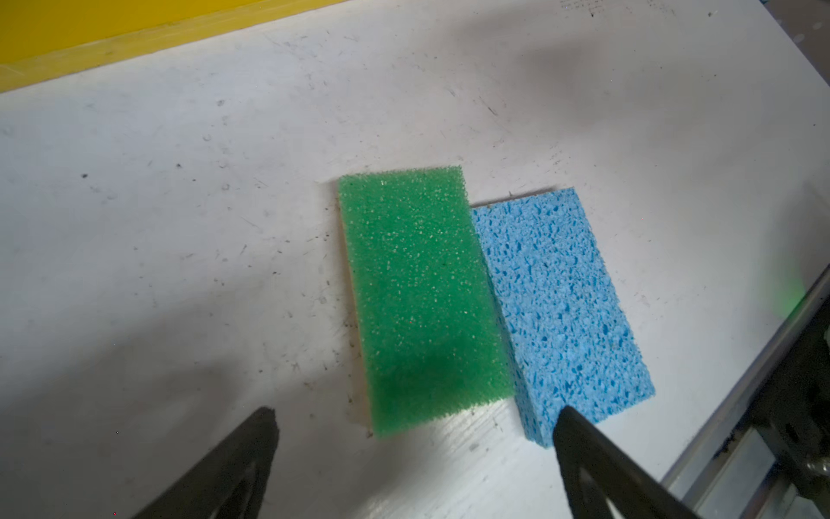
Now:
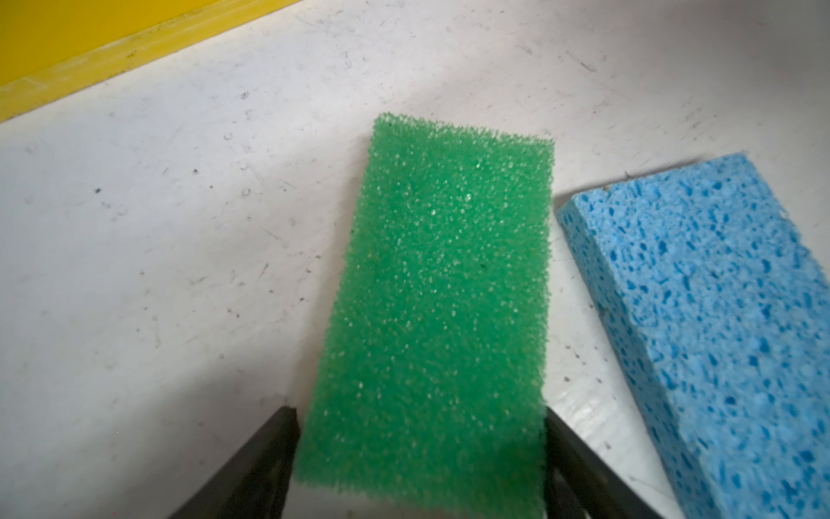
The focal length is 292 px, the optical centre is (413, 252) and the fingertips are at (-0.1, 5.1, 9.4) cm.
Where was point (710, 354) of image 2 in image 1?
[537, 312]
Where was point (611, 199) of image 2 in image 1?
[491, 214]
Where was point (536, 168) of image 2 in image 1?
[455, 188]
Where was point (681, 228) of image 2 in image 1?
[531, 235]
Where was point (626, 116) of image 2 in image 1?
[514, 151]
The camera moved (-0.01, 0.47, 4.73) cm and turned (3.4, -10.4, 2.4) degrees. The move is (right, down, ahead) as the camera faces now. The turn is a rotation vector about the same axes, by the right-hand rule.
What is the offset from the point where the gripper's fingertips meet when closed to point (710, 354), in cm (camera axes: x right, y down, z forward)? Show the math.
Same point in image 1: (537, 312)
Lens distortion: small
Corrected for the turn = (537, 312) rotated by (-3.4, 10.4, -2.4) degrees = (611, 331)
Parallax in x = 611 - 710 = -99 px
Pixels from centre = 611 - 413 = 198 px
Depth = (focal length · move right - pixels from centre · move ahead) / parallax = (292 · (-0.01) - 198 · 4.73) / (-99) = (-2.92 - 936.54) / (-99) = -939.46 / (-99) = 9.5 cm
Right of the camera ≈ 9.7 cm
Down from the camera ≈ 3.1 cm
From the fingertips = (right, down, depth) - fingertips = (9.7, 3.1, 9.5) - (-0.1, 5.1, 9.4) = (9.8, -2.0, 0.1) cm
If I closed now, would that point be between the fingertips? no
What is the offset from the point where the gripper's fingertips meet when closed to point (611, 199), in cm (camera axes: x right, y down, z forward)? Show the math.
Same point in image 1: (491, 214)
Lens distortion: small
Corrected for the turn = (491, 214) rotated by (-3.4, 10.4, -2.4) degrees = (549, 225)
Parallax in x = 549 - 611 = -62 px
Pixels from centre = 549 - 413 = 136 px
Depth = (focal length · move right - pixels from centre · move ahead) / parallax = (292 · (-0.01) - 136 · 4.73) / (-62) = (-2.92 - 643.28) / (-62) = -646.2 / (-62) = 10.4 cm
Right of the camera = (x - centre x) · depth / focal length = (611 - 413) · 10.4 / 292 = 7.1 cm
Down from the camera = (y - centre y) · depth / focal length = (199 - 252) · 10.4 / 292 = -1.9 cm
From the fingertips = (right, down, depth) - fingertips = (7.1, -1.9, 10.4) - (-0.1, 5.1, 9.4) = (7.2, -7.0, 1.0) cm
If I closed now, would that point be between the fingertips? no
